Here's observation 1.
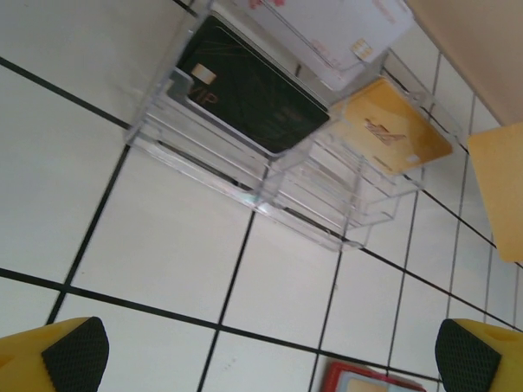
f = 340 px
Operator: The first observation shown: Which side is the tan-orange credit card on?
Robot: Right
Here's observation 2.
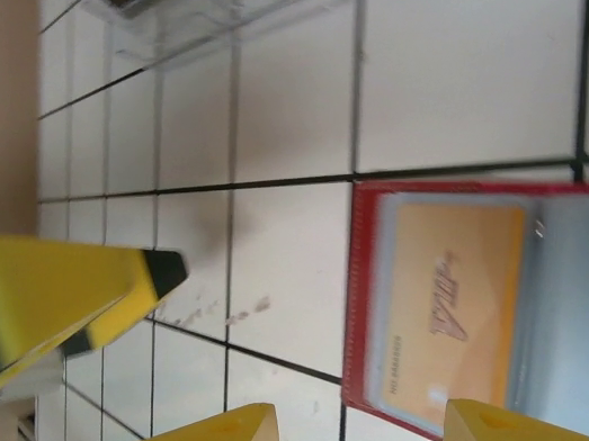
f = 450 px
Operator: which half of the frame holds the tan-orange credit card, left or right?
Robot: Right
